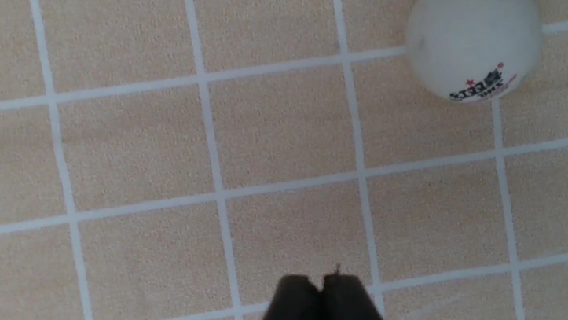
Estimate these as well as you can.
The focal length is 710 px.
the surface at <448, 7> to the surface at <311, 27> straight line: 4.9 cm.
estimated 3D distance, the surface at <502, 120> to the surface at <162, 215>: 11.8 cm.
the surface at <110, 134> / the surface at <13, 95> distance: 3.2 cm.
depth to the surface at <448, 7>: 20.0 cm.
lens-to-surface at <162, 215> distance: 23.2 cm.
